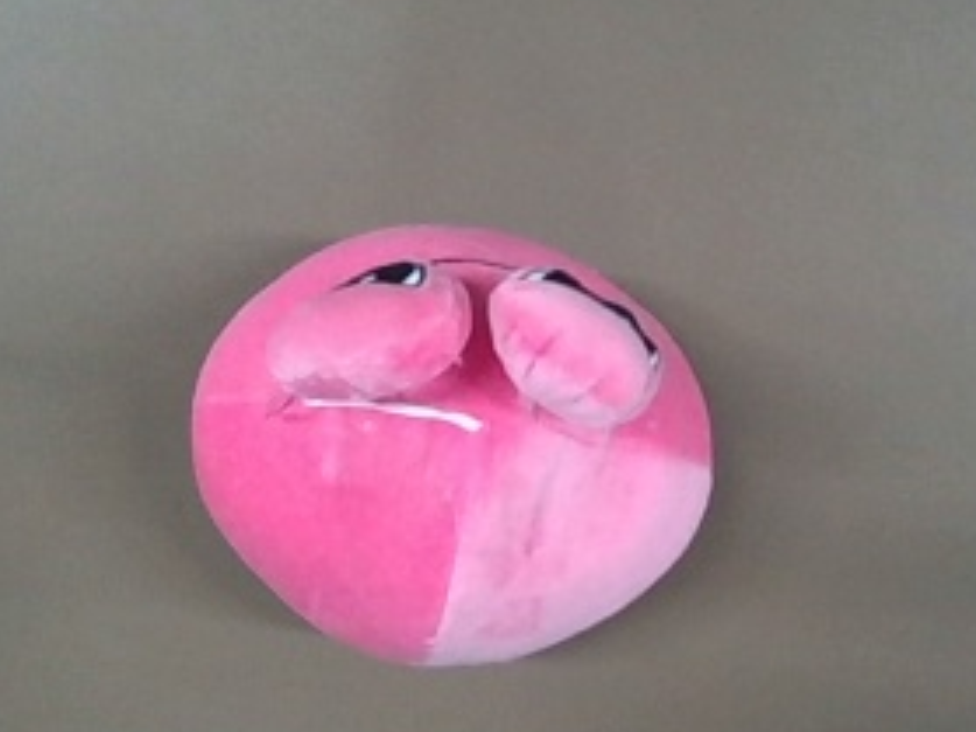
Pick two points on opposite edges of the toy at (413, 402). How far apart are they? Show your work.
Physical size ≈ 16.9 cm
Edge pixels: (284, 273), (618, 608)
Apparent size = √((618 − 284)² + (608 − 273)²) = 473 px
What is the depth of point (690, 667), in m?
0.577
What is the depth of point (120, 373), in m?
0.562
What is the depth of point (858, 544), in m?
0.569
